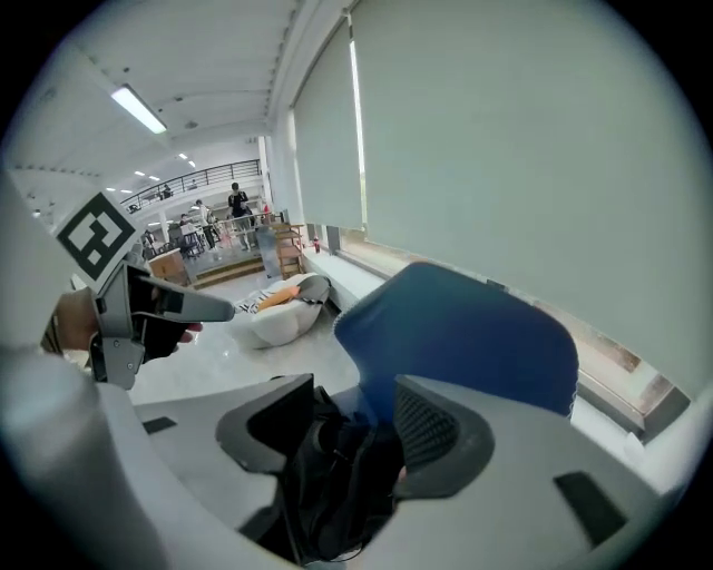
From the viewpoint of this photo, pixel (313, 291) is 1149 millimetres away.
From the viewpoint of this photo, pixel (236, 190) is 2850 millimetres away.
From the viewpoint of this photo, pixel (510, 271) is 434 millimetres away.
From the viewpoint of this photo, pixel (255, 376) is 933 millimetres away.
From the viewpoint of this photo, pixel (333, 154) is 1129 millimetres away.
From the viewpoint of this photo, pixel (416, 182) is 645 millimetres away.
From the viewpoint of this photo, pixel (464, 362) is 190 millimetres away.
